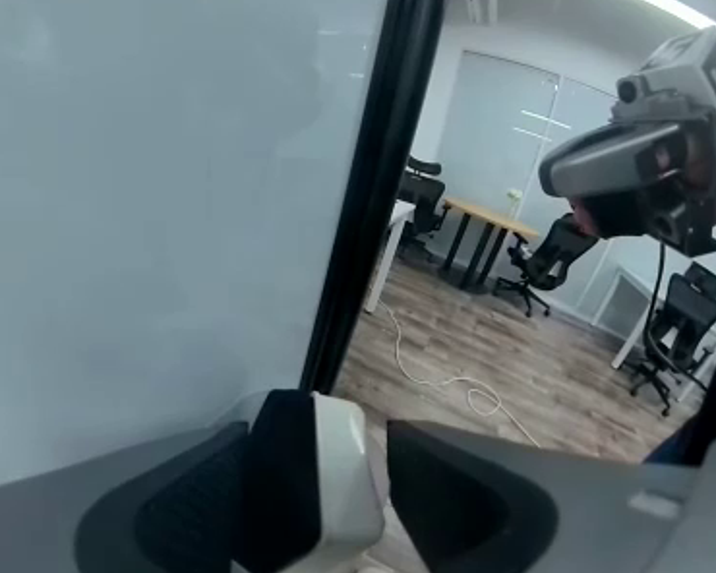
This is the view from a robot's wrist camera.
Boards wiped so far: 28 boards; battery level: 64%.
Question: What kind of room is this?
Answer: an office

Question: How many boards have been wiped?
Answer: So far, 28 boards have been wiped.

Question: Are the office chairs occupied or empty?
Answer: empty

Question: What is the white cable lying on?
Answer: the wood-look floor

Question: How far into the scene is the eraser located at column 310, row 494, counting from the camera? Measure in centimetres. Return JSON.
Answer: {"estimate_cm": 8.0}

Question: What's the camera depth reading for the surface at column 318, row 10? Measure in centimetres. Return JSON.
Answer: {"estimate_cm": 6.1}

Question: Please estimate how far the eraser located at column 310, row 494 lies from the surface at column 387, row 378. Measure in centimetres. Return JSON.
Answer: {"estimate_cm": 154.5}

